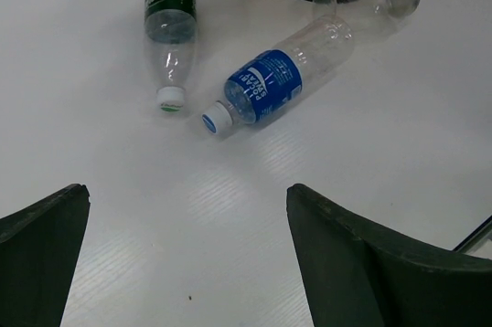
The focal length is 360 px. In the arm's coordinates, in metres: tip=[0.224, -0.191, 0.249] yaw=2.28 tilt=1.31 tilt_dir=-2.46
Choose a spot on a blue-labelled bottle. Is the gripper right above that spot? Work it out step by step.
Blue-labelled bottle: at (279, 75)
Where the gripper would land: (174, 258)
Gap right in the picture ≈ 0.107 m
Gap up in the picture ≈ 0.183 m
Picture right, in the arm's axes = (cos(yaw), sin(yaw)) = (cos(2.28), sin(2.28)) = (-0.651, 0.759)
Picture up, in the arm's axes = (-sin(yaw), cos(yaw)) = (-0.759, -0.651)
Move = gap right × picture right + gap up × picture up = 0.107 × (-0.651, 0.759) + 0.183 × (-0.759, -0.651) = (-0.209, -0.038) m
Goal = tip + move = (0.224, -0.191) + (-0.209, -0.038) = (0.015, -0.229) m
Distance to move = √((-0.209)² + (-0.038)²) = 0.212 m
Lined up (within 0.02 m)? 0.212 ≥ 0.02, so no
